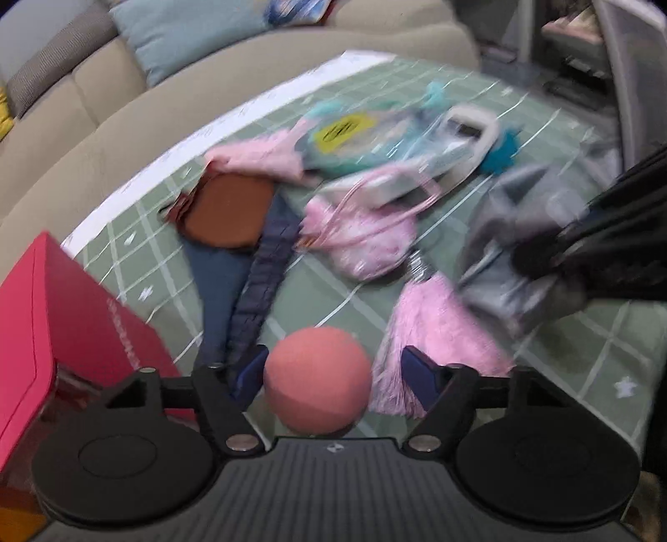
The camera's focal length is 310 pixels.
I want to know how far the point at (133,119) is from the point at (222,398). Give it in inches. 30.1 in
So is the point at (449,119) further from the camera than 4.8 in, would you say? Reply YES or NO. YES
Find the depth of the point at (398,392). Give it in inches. 6.1 in
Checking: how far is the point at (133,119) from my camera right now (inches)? 21.7 in
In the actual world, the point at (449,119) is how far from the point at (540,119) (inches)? 6.3 in
